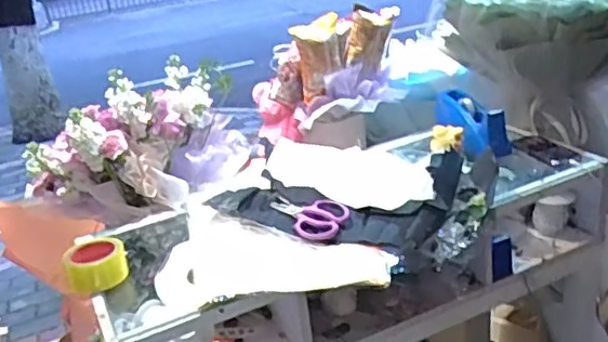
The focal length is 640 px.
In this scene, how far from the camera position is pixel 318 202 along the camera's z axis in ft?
3.800

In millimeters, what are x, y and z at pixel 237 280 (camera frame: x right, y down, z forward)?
(-115, 189, 1109)

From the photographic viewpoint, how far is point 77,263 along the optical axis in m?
1.069

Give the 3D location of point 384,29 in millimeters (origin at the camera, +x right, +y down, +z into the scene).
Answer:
(228, -400, 1822)

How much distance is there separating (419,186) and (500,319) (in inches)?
35.57

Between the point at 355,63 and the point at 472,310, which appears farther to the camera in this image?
the point at 355,63

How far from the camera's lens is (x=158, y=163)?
1.356m

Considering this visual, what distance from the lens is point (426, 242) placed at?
1040 mm

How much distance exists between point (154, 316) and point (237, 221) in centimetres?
22.7

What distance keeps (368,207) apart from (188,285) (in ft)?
1.156

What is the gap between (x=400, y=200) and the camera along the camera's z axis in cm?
110.2

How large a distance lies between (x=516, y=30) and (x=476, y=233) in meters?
0.597

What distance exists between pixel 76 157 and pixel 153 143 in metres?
0.159

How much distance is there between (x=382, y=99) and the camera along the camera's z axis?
1.830 m

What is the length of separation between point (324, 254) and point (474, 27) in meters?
0.706

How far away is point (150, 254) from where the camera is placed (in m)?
1.278

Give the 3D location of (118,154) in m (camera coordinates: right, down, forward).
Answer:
(-0.377, -0.034, 1.307)

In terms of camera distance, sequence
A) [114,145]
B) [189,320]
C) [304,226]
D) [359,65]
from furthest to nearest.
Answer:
[359,65]
[114,145]
[304,226]
[189,320]

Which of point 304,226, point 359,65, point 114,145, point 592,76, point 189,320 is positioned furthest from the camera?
point 359,65

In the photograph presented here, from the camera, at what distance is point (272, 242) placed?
1.089m

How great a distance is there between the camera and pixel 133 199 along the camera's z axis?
1.392m

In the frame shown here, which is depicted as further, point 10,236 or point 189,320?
point 10,236

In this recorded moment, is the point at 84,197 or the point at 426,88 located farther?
the point at 426,88
